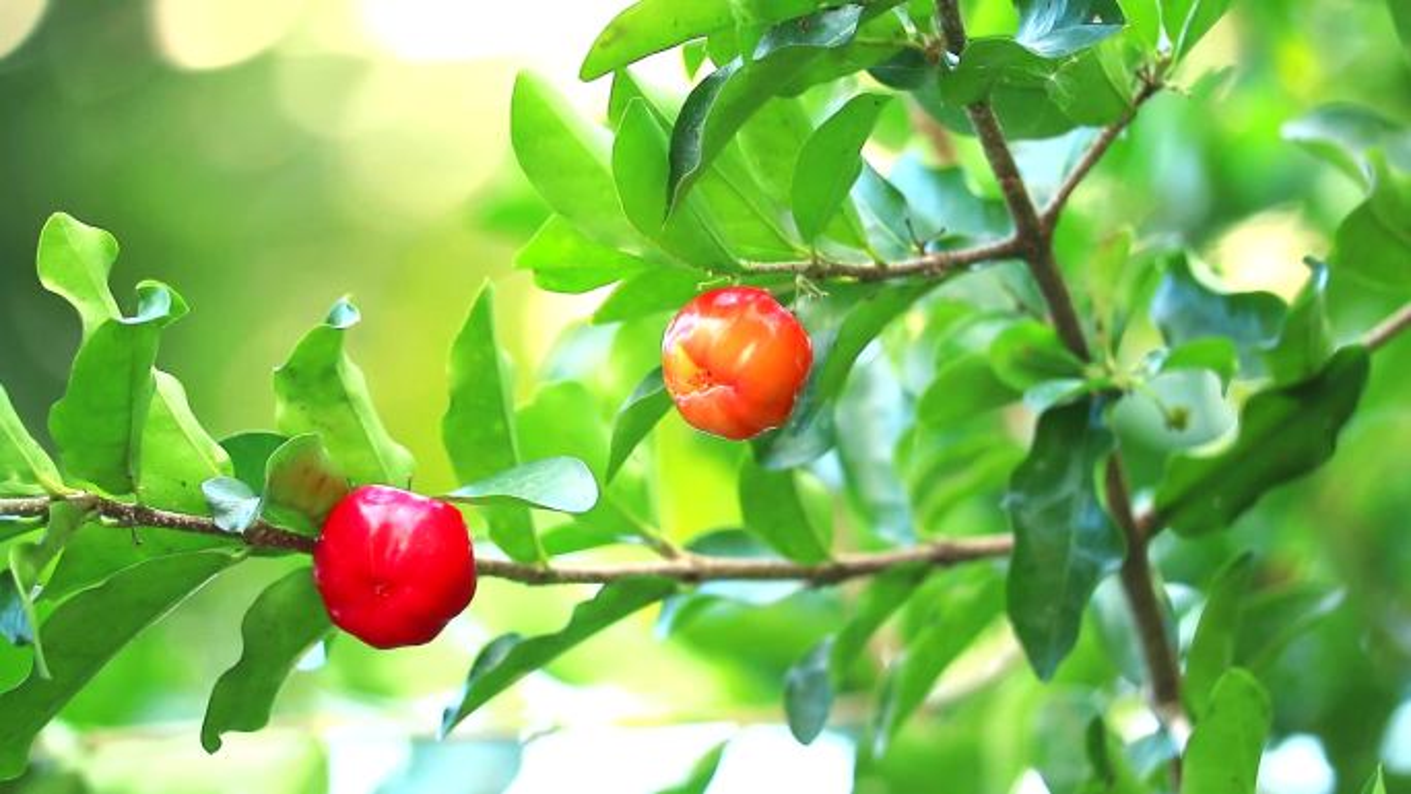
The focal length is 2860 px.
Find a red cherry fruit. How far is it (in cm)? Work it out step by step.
Pixel: (392, 566)
Opposite edges: (329, 514), (454, 615)
Apparent span = sqrt((454 - 329)^2 + (615 - 514)^2) = 161 px
Physical span: about 2.1 cm
Distance = focal length * physical span / apparent span = 2860 * 2.1 / 161 = 37.3 cm
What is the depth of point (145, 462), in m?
0.364
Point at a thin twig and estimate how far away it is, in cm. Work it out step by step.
Pixel: (896, 267)
Opposite edges: (747, 271), (1018, 254)
Apparent span = sqrt((1018 - 747)^2 + (271 - 254)^2) = 272 px
Physical span: about 3.7 cm
Distance = focal length * physical span / apparent span = 2860 * 3.7 / 272 = 38.9 cm
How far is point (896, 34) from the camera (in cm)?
36.1
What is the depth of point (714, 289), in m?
0.381
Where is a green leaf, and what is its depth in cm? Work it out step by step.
Pixel: (485, 423)
Opposite edges: (481, 287), (512, 557)
Apparent span = sqrt((512 - 481)^2 + (557 - 287)^2) = 272 px
Physical span: about 3.8 cm
Distance = focal length * physical span / apparent span = 2860 * 3.8 / 272 = 40.0 cm
